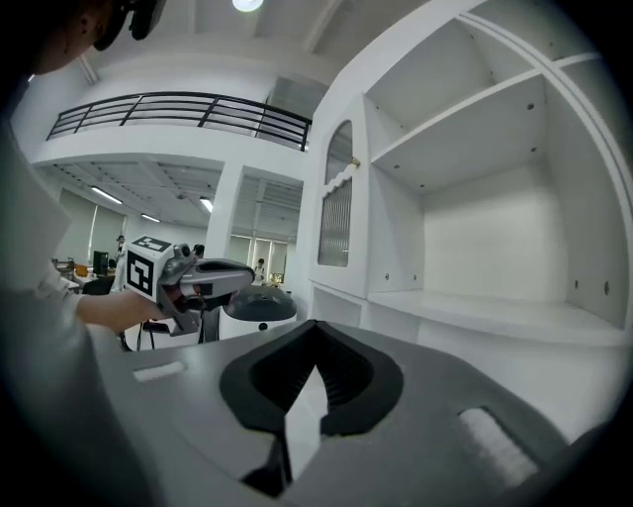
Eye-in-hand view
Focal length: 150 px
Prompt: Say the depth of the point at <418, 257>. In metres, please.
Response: Around 0.384 m.

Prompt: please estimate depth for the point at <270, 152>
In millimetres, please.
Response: 1599 mm.

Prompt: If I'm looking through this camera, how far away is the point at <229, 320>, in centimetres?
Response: It's roughly 76.1 cm from the lens.

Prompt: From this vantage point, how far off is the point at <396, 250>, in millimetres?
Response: Estimated at 338 mm.

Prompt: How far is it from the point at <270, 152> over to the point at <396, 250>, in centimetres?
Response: Approximately 190.4 cm.

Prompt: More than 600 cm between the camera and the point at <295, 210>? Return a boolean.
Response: false

